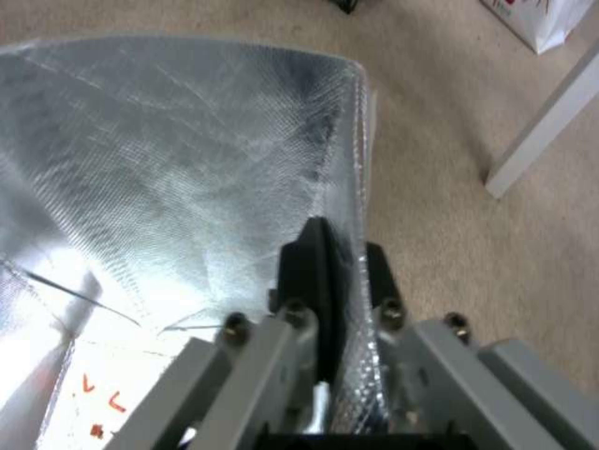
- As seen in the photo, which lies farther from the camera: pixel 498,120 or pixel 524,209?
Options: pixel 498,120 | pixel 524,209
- pixel 498,120
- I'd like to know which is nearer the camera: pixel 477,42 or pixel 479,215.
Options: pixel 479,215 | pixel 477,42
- pixel 479,215
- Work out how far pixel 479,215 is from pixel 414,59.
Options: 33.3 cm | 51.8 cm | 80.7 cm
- 33.3 cm
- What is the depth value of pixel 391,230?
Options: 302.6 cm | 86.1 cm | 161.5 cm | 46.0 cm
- 46.0 cm
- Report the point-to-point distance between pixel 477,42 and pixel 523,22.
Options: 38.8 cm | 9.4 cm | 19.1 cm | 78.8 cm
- 19.1 cm
